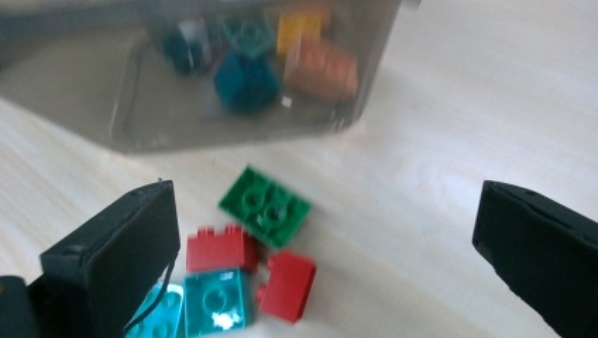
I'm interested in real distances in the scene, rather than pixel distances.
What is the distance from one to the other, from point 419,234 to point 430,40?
156 mm

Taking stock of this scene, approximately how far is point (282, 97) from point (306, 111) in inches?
1.10

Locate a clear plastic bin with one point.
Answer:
(85,97)

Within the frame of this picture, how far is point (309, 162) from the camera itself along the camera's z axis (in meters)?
0.211

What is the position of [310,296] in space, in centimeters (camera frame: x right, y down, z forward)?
(0.8, 7.4, 17.8)

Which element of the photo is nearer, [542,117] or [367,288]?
[367,288]

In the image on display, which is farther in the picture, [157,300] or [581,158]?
[581,158]

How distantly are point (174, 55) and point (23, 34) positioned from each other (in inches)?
1.81

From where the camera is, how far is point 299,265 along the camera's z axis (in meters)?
0.156

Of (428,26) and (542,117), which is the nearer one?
(542,117)

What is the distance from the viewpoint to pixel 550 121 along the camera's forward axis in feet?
0.666

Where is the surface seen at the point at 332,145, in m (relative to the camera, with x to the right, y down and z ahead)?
(0.024, -0.017, 0.214)

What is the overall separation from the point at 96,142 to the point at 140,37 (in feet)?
0.428

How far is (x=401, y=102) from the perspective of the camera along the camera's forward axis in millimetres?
221

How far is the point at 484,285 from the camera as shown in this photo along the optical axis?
0.556 feet

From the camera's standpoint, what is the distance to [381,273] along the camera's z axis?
0.178 meters

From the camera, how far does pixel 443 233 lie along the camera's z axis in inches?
7.19

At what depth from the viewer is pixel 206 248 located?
164 mm
